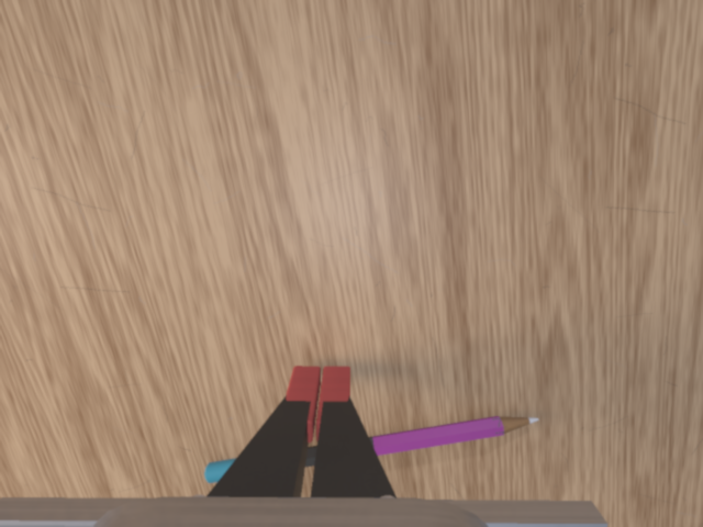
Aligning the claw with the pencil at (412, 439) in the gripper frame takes 3.4 centimetres to the right and 2.6 centimetres down.
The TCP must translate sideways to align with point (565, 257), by 8.5 centimetres to the right.
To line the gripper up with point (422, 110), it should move 3.3 centimetres to the right and 9.1 centimetres up.
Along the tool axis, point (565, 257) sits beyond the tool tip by 0.5 centimetres.
